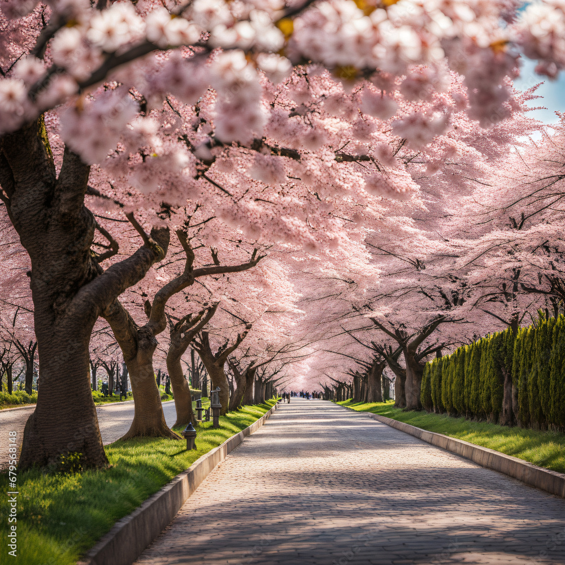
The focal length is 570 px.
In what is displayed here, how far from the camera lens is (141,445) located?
1302 centimetres

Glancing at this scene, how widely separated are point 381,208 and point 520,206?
26.6 ft

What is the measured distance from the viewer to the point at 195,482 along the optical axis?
10547mm

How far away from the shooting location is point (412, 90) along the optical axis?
383 cm

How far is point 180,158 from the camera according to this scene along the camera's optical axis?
5.86 metres

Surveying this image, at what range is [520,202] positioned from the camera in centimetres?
1861

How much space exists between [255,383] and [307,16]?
57.1 metres

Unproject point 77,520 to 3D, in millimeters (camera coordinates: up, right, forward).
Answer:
(-2312, -1988, 5508)

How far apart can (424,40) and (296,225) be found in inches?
336

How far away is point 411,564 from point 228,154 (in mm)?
6119

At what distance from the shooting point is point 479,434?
1669 cm

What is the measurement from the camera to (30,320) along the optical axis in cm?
4181

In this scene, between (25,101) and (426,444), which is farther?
(426,444)

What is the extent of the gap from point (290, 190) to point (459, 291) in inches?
663

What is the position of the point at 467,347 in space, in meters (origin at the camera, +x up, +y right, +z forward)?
(-2.61, 7.39, 22.67)

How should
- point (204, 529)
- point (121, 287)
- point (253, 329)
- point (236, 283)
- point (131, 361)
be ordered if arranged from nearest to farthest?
point (204, 529)
point (121, 287)
point (131, 361)
point (236, 283)
point (253, 329)

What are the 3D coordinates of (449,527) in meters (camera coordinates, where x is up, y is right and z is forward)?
(-2.94, 2.00, 6.81)

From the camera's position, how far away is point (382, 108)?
14.5 feet

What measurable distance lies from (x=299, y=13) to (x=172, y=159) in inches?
129

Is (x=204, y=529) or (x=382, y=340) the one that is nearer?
(x=204, y=529)

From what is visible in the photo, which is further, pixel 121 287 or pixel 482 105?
pixel 121 287

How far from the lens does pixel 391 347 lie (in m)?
42.8

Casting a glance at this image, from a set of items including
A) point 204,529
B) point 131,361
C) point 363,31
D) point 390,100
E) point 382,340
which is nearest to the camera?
point 363,31
